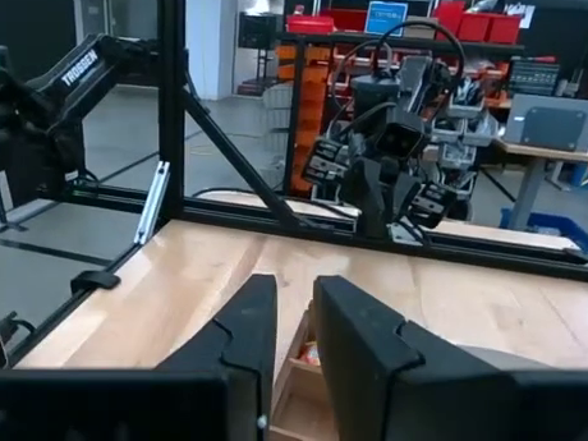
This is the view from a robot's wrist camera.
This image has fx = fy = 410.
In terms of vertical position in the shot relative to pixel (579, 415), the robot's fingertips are further up.
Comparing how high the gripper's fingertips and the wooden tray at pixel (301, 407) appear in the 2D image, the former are higher.
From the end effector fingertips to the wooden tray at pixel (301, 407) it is 31.6 cm.
